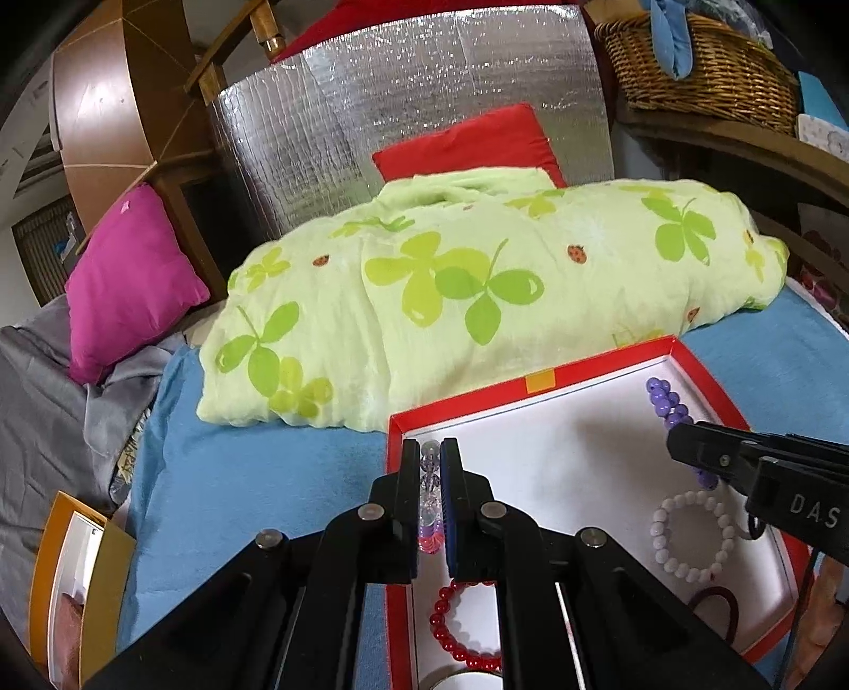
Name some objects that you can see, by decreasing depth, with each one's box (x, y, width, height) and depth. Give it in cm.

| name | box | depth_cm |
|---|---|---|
| red pillow | [372, 103, 195, 84] | 59.7 |
| green floral pillow | [198, 168, 589, 262] | 27.1 |
| red and white box | [387, 337, 422, 353] | 21.8 |

